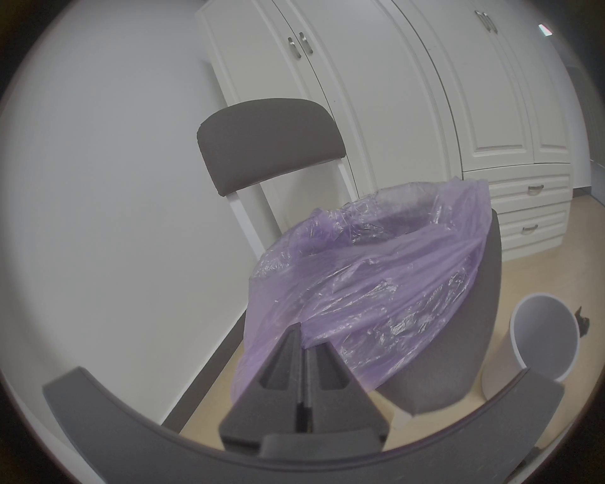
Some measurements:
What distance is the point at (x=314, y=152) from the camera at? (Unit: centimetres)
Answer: 38.9 cm.
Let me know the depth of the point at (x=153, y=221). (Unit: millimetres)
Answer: 469 mm.
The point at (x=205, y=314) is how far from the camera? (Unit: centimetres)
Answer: 59.6 cm.
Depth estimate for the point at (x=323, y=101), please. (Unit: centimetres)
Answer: 45.5 cm.
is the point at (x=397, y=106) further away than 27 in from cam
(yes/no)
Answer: No.
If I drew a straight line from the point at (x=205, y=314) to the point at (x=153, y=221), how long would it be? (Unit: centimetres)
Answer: 42.7 cm.
